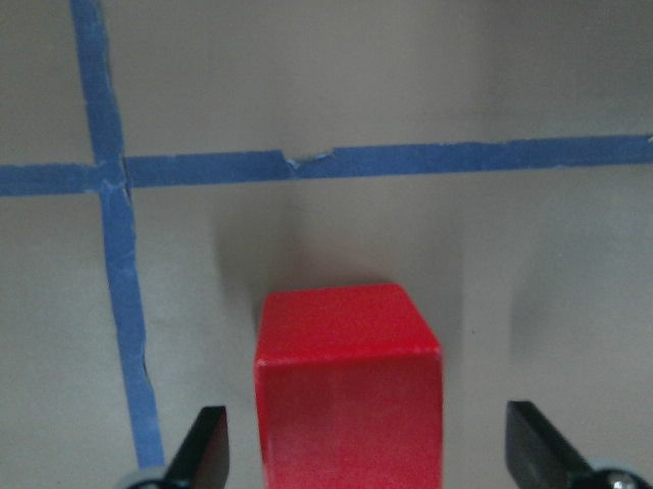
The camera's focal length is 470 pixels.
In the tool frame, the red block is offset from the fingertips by 1 centimetre to the left, 3 centimetres up and 4 centimetres back.
